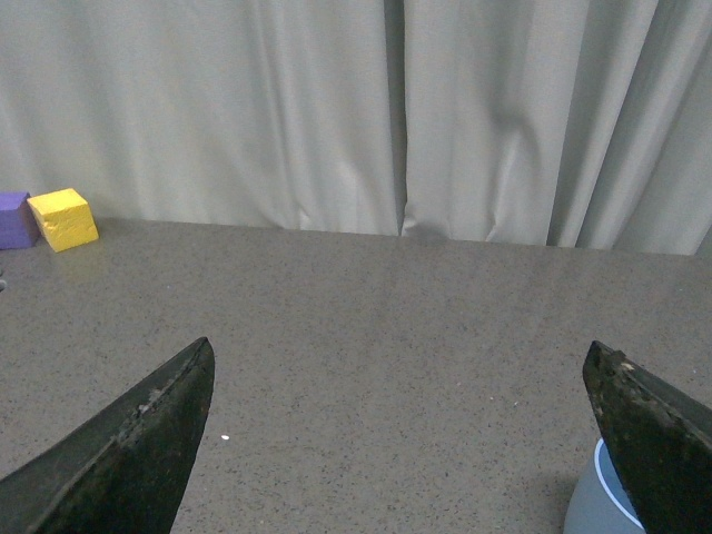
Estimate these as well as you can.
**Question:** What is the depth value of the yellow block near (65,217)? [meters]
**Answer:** 0.59 m.

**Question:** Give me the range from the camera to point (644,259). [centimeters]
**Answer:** 69 cm.

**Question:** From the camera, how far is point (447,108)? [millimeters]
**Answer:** 578 mm.

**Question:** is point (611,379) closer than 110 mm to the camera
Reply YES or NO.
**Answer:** YES.

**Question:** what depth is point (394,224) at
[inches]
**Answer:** 27 in.

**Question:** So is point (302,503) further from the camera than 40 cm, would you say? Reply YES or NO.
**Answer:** NO.

